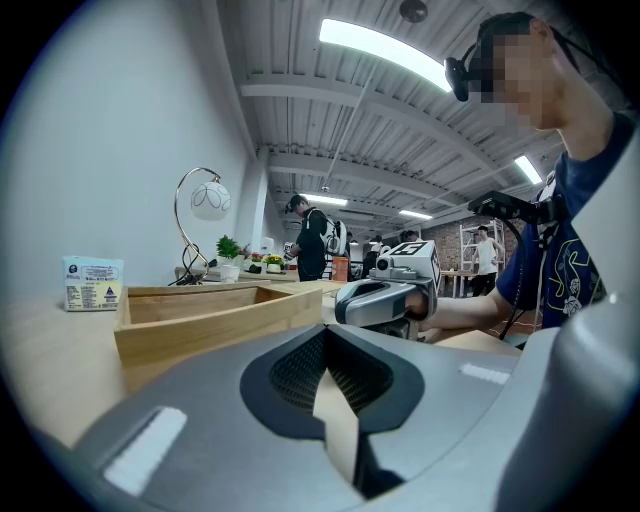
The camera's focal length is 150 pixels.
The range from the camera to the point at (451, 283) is 120.2 in.
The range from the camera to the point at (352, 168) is 107.1 in.
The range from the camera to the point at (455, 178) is 99.5 in.
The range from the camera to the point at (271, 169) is 102.7 in.
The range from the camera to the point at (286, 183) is 143.0 in.
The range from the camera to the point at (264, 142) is 87.0 in.
